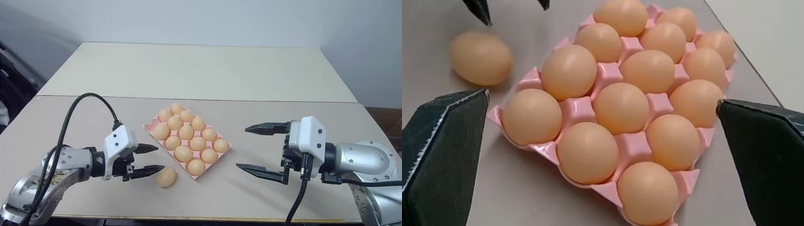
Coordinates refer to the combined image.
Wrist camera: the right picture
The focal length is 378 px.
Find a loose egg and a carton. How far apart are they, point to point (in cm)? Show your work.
Loose egg: at (481, 57), depth ≈ 27.5 cm
Carton: at (599, 71), depth ≈ 28.9 cm
Difference across the image ≈ 8.7 cm
Depth difference = 28.9 - 27.5 = 1.4 cm
Distance = sqrt(difference across the image^2 + depth difference^2) = sqrt(8.7^2 + 1.4^2) = 8.8 cm
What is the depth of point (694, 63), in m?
0.32
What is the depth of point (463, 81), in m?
0.29
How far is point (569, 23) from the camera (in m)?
0.38
